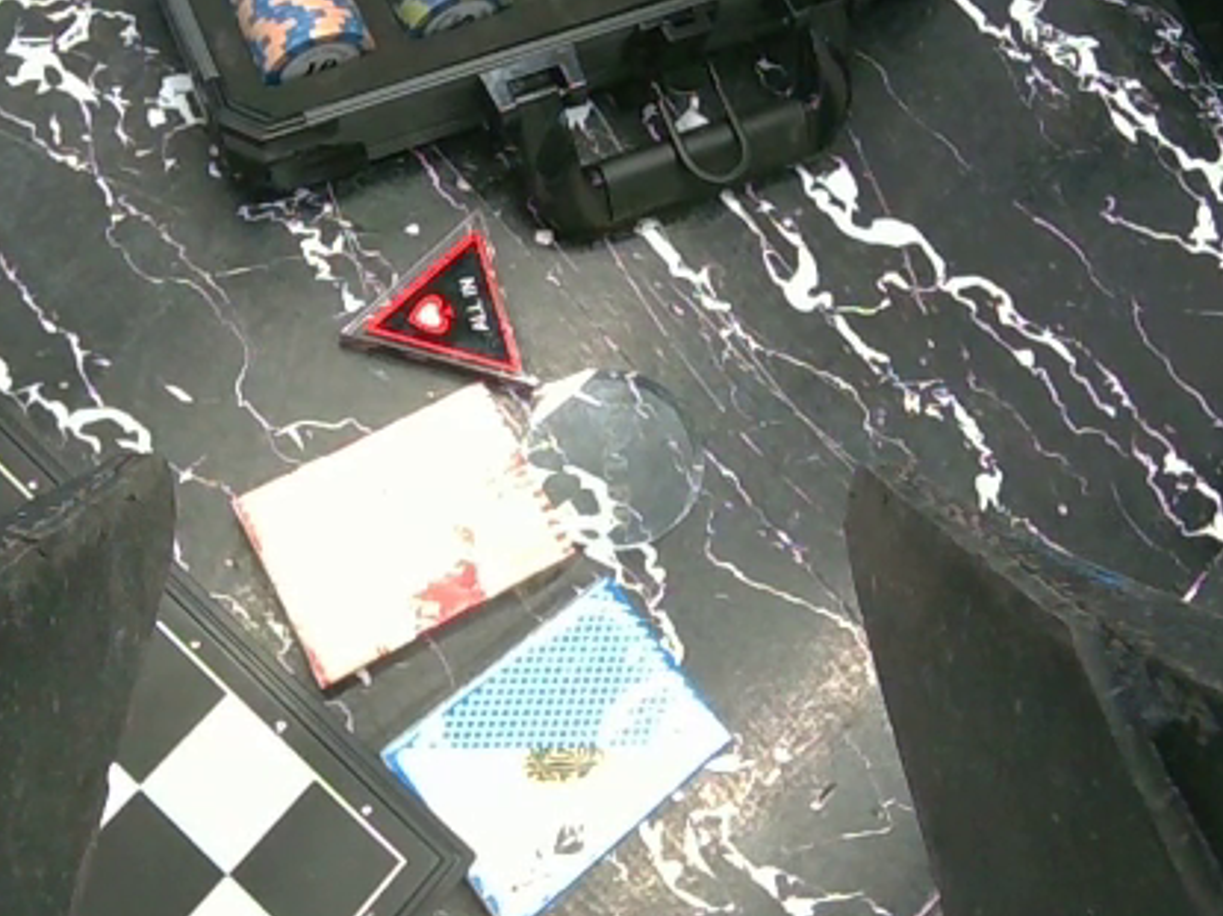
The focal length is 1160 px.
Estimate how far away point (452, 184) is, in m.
0.44
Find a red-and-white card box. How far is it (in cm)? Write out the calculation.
Position in the image: (405, 528)
Endpoints: (277, 596), (535, 467)
Span in the image = sqrt((535 - 277)^2 + (596 - 467)^2) = 288 px
Physical span: about 9.2 cm
Distance from the camera = focal length * physical span / span in the image = 1160 * 9.2 / 288 = 37.1 cm
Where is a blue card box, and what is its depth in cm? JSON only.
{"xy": [561, 749], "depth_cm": 35.3}
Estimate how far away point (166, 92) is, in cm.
43.1
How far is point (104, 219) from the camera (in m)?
0.41
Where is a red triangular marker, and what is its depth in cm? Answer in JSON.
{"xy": [437, 313], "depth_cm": 41.0}
